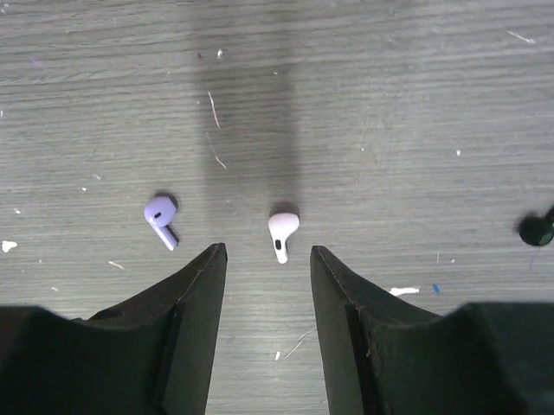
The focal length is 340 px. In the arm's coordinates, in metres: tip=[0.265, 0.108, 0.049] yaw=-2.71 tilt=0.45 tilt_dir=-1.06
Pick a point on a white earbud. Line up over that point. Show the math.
White earbud: at (283, 225)
Where the gripper would land: (270, 218)
Gap right in the picture ≈ 0.007 m
Gap up in the picture ≈ -0.002 m
Picture right, in the arm's axes = (cos(yaw), sin(yaw)) = (cos(-2.71), sin(-2.71)) = (-0.908, -0.418)
Picture up, in the arm's axes = (-sin(yaw), cos(yaw)) = (0.418, -0.908)
Move = gap right · picture right + gap up · picture up = 0.007 · (-0.908, -0.418) + (-0.002) · (0.418, -0.908) = (-0.007, -0.001) m
Target = tip + move = (0.265, 0.108) + (-0.007, -0.001) = (0.258, 0.107) m
Length of the move = √((-0.007)² + (-0.001)²) = 0.007 m
Lined up to begin with (within 0.02 m)? 0.007 < 0.02, so yes
